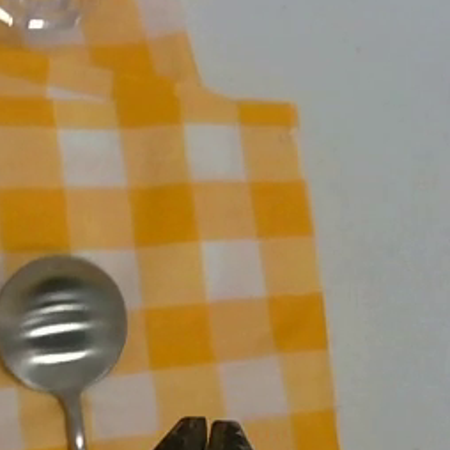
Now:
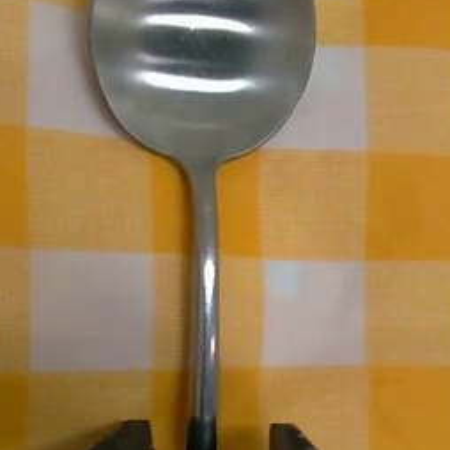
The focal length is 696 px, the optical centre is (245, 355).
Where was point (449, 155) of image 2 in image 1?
[177, 182]
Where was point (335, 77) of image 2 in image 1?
[102, 146]
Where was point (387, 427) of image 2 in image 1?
[159, 341]
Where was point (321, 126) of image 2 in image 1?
[97, 174]
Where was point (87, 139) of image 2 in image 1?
out of view
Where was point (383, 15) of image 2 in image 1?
[127, 109]
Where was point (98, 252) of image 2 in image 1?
out of view
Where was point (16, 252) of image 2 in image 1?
out of view
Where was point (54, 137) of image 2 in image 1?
out of view
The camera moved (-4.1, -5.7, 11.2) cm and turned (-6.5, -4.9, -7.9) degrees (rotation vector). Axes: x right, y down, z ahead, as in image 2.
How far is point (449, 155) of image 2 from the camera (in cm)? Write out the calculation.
Match in image 1: (177, 182)
Lens distortion: small
Corrected for the turn = (177, 182) rotated by (6.5, 4.9, 7.9) degrees = (266, 92)
Shift in x = 266 - 449 = -183 px
Pixels from centre = 266 - 245 = 21 px
Depth = (focal length × move right - pixels from centre × move ahead) / shift = (696 × (-4.1) - 21 × 11.2) / (-183) = (-2853.6 - 235.2) / (-183) = -3088.8 / (-183) = 16.9 cm
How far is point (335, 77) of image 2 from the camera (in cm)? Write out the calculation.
Match in image 1: (102, 146)
Lens distortion: small
Corrected for the turn = (102, 146) rotated by (6.5, 4.9, 7.9) degrees = (195, 45)
Shift in x = 195 - 335 = -140 px
Pixels from centre = 195 - 245 = -50 px
Depth = (focal length × move right - pixels from centre × move ahead) / shift = (696 × (-4.1) - (-50) × 11.2) / (-140) = (-2853.6 - (-560)) / (-140) = -2293.6 / (-140) = 16.4 cm
